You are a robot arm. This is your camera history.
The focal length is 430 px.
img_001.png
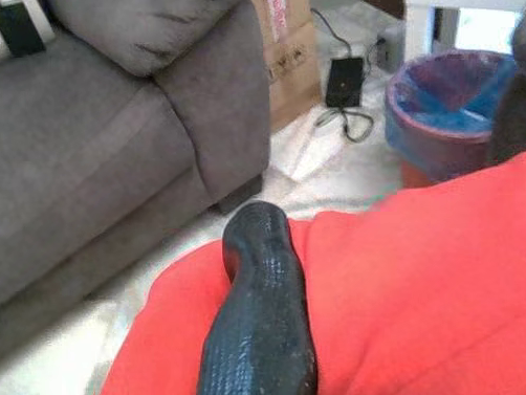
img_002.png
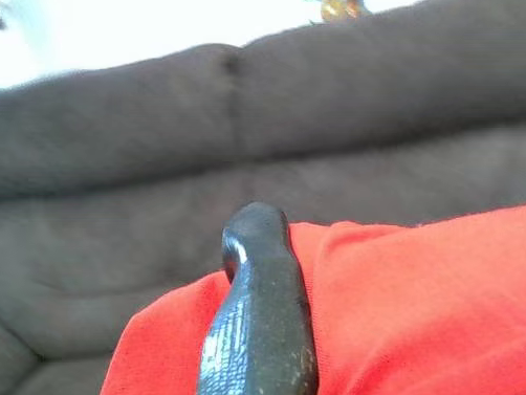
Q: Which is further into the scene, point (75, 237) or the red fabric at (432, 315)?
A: Point (75, 237)
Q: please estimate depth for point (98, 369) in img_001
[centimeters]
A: Approximately 84.9cm
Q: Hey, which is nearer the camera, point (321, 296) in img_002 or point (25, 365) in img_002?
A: Point (321, 296) in img_002
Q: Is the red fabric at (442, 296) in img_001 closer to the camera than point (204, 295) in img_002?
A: Yes
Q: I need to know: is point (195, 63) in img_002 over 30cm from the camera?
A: Yes
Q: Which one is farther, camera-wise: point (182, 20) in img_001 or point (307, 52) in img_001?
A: Point (307, 52) in img_001
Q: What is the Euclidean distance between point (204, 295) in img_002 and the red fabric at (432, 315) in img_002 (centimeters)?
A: Approximately 4.9cm
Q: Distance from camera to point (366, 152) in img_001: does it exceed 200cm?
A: No
